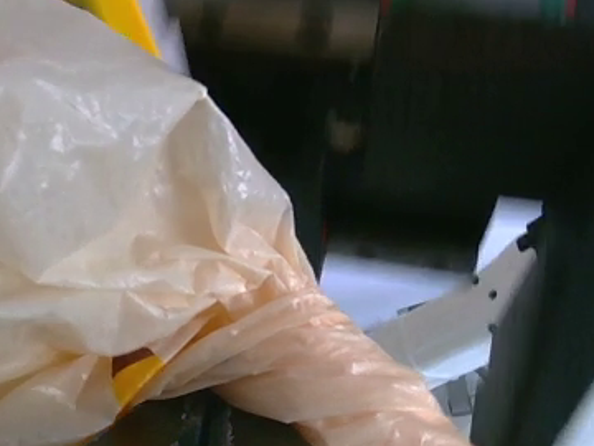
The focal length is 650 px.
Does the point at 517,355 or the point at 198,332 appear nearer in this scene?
the point at 198,332

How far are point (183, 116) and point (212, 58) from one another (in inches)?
1.04

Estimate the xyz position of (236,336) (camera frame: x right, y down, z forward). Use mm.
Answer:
(-10, 18, 101)

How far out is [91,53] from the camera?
110mm

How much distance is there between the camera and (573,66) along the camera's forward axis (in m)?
0.108

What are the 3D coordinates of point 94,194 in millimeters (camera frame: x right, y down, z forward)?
(-32, -5, 101)

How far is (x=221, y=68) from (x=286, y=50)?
1.7 centimetres

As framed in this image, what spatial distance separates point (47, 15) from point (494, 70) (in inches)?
3.01

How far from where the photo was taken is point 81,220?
99 millimetres

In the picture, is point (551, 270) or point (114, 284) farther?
point (551, 270)

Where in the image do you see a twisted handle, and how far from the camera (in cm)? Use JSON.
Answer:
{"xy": [357, 382], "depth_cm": 9.8}

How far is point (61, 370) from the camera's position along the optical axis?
9.4cm

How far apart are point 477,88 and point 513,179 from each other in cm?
2.4

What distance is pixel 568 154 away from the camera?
122 millimetres

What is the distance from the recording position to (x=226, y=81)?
13.7 centimetres

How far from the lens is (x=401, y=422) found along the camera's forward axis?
0.314 feet

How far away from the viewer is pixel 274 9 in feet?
0.385
